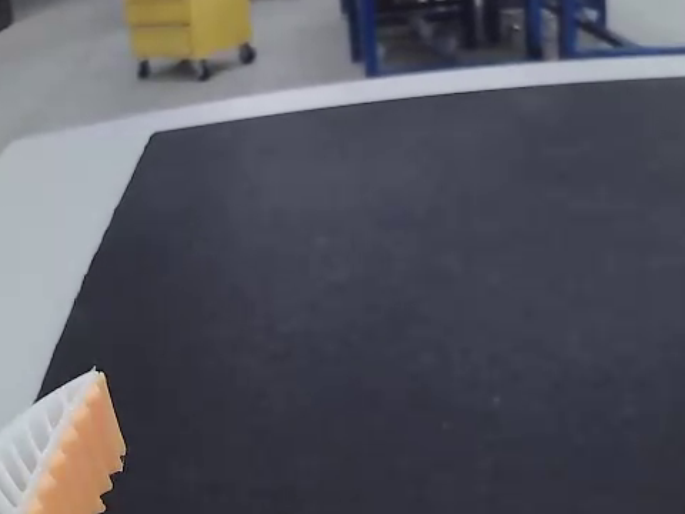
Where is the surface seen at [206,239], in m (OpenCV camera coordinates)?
(-0.116, -0.015, 0.659)

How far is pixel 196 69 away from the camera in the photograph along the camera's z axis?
454.6 centimetres

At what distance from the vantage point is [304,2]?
21.218 ft

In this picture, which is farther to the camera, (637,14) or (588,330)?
(637,14)

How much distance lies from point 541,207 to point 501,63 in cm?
352.1

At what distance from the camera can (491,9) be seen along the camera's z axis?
4.395 metres

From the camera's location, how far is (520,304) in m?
0.509

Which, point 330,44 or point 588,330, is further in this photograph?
point 330,44

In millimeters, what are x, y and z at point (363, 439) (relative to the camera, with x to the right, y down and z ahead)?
(10, 97, 411)

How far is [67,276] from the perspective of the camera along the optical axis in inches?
25.09

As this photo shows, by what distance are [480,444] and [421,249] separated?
22.7 centimetres

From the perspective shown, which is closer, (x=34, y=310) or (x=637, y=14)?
(x=34, y=310)

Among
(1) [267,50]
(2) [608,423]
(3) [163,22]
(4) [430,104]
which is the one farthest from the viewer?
(1) [267,50]

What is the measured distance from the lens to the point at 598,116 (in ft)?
2.742

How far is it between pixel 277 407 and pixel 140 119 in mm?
698

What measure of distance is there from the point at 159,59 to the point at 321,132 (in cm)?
456.7

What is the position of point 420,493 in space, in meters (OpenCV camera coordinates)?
(0.036, 0.115, 0.369)

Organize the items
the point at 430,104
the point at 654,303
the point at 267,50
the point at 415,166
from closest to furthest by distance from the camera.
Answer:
the point at 654,303 < the point at 415,166 < the point at 430,104 < the point at 267,50

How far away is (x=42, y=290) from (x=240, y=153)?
0.302 m

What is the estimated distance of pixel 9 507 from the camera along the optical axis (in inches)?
3.69

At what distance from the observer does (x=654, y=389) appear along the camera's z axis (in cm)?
41.2

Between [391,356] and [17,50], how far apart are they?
24.269 feet

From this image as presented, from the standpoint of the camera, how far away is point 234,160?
2.703ft
